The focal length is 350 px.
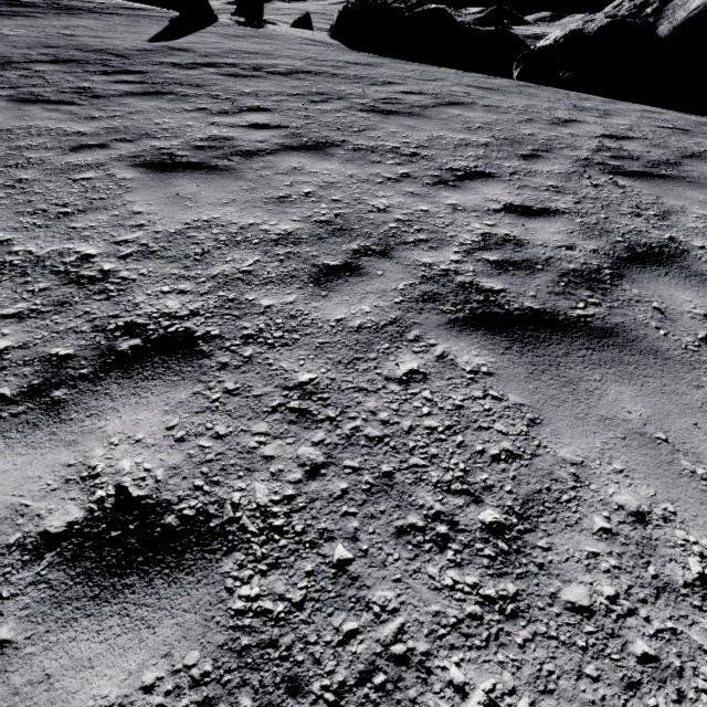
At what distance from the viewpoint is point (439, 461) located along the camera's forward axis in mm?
1621

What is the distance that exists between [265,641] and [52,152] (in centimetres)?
561

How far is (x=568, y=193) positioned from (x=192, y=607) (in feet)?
16.2

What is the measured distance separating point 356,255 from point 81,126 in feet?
16.5

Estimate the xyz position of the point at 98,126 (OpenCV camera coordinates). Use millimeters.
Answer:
(-3616, -3223, 5020)

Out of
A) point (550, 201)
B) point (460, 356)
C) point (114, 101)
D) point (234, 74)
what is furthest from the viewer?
point (234, 74)

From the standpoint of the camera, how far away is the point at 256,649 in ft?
3.71

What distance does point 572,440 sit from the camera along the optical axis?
1.73 m

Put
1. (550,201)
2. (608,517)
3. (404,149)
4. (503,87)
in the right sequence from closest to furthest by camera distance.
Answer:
1. (608,517)
2. (550,201)
3. (404,149)
4. (503,87)

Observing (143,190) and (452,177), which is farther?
(452,177)

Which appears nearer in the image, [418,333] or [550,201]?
[418,333]

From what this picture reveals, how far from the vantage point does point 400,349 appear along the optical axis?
83.7 inches

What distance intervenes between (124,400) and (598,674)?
7.18 feet

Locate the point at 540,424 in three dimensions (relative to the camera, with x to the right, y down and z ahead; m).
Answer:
(0.95, 0.36, 1.79)

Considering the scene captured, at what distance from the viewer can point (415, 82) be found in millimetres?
8672

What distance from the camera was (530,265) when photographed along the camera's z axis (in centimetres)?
287

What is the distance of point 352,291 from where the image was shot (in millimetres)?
2521

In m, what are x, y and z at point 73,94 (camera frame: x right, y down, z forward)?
(-4.94, -4.57, 6.24)

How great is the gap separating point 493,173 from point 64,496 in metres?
5.04

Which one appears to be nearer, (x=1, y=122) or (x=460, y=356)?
(x=460, y=356)

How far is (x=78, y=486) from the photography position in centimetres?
147

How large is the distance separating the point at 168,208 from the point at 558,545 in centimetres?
383

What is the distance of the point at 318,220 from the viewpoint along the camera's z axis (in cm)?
328
